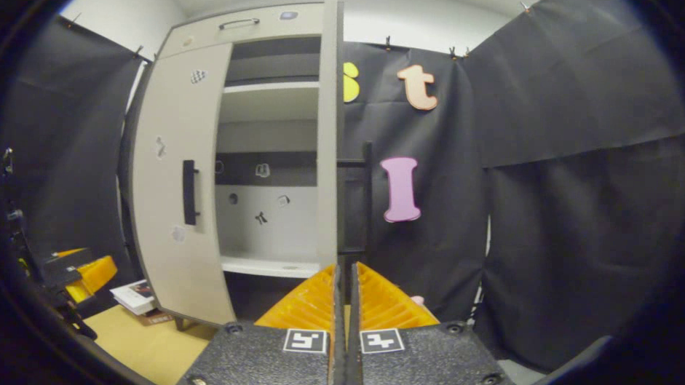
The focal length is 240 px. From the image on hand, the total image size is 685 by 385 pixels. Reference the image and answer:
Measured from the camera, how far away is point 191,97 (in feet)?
1.298

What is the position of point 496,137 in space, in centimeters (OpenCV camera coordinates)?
(64.6, -24.8, 79.0)

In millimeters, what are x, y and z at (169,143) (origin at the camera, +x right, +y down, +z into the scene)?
(-382, -115, 399)

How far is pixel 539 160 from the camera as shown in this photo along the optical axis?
582mm

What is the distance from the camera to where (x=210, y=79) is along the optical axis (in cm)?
39.6

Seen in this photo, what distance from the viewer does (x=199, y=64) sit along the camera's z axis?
389 mm

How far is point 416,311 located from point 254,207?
0.675m

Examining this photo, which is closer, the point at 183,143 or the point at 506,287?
the point at 183,143

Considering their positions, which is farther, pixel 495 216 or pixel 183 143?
pixel 495 216

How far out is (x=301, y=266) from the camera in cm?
52.8

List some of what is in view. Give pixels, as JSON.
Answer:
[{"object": "booklet", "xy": [135, 297]}]

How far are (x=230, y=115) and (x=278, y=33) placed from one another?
0.295 meters

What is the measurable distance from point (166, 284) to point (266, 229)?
1.228 ft

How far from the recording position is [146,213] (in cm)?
40.7

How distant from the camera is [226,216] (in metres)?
0.685

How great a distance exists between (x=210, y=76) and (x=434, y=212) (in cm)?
94.9

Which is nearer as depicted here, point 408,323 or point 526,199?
point 408,323

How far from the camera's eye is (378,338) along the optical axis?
0.065 m
